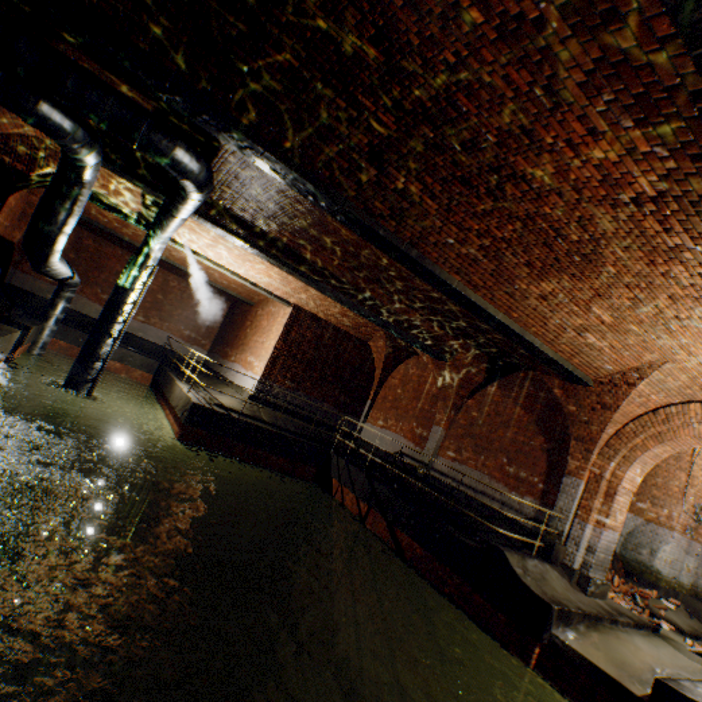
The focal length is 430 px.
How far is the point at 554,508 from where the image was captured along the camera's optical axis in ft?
33.5

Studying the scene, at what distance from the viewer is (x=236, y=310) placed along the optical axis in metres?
23.6

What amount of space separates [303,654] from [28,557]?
750cm

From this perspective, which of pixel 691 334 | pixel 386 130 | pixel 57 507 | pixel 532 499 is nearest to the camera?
pixel 386 130

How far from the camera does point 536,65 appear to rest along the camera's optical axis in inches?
130

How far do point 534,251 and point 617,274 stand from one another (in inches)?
44.8

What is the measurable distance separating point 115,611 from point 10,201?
516 inches

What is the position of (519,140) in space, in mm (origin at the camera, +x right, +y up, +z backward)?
(1692, 2106, -4247)

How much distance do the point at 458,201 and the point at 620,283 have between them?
262 centimetres

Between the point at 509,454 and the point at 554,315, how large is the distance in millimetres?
5727

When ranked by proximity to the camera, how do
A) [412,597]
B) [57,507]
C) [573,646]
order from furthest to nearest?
[57,507], [412,597], [573,646]

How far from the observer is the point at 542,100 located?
3623mm

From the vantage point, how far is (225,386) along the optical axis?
60.2 ft

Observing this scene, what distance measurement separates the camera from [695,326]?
6.14 meters

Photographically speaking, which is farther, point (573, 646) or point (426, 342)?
point (426, 342)

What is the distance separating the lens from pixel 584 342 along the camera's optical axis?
8.20m

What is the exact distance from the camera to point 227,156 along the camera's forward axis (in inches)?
295

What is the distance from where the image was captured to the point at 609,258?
5478 millimetres

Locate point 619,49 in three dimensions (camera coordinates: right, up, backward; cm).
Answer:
(179, 201, -279)

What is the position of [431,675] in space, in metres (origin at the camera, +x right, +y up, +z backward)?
(1.67, -6.65, -8.78)

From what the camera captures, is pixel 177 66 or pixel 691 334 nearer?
pixel 177 66

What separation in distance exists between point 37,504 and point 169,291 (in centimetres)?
1249

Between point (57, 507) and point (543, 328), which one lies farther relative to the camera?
point (57, 507)
